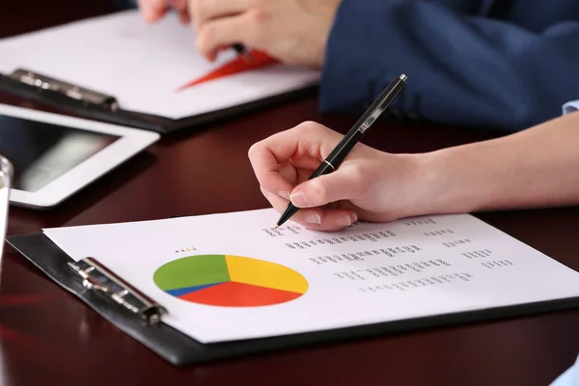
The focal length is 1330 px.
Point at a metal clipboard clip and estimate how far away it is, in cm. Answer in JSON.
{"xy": [65, 89], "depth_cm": 116.1}
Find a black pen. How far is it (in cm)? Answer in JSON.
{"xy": [352, 138], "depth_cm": 91.9}
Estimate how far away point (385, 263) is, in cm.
87.2
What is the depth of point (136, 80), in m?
1.197
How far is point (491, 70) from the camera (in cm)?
113.8
